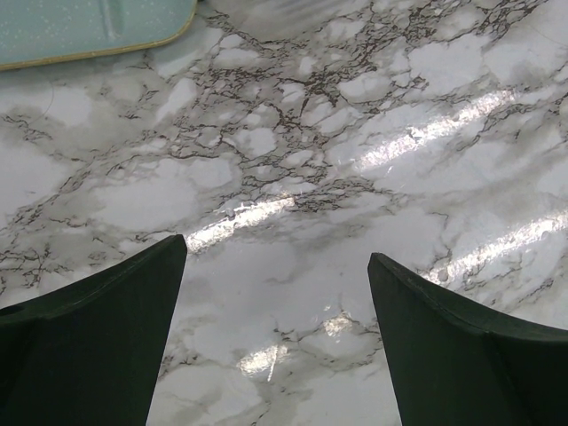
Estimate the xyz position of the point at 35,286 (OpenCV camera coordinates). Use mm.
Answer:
(-195, 54, 268)

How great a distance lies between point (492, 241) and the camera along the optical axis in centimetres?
26.7

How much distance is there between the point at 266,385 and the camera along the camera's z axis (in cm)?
26.7

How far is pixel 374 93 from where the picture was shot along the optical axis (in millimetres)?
268

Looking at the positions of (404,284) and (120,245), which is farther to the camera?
(120,245)

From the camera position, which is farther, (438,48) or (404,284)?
(438,48)

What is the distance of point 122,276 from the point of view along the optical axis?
103 mm

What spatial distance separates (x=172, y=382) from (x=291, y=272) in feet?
0.41

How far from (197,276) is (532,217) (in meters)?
0.26

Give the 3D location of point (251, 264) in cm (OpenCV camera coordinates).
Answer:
(-2.7, 3.6, 26.8)

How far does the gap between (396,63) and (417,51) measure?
1.9 centimetres

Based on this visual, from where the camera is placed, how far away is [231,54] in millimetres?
269

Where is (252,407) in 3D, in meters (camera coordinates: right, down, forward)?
(-0.026, 0.147, 0.267)

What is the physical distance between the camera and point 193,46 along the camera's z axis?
10.59 inches

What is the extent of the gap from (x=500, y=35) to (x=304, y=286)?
9.76 inches

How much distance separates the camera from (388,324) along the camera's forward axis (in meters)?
0.13

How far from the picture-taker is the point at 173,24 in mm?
251

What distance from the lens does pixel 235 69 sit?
10.58 inches

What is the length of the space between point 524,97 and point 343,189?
16.0cm

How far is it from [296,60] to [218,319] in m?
0.21

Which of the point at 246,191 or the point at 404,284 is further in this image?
the point at 246,191
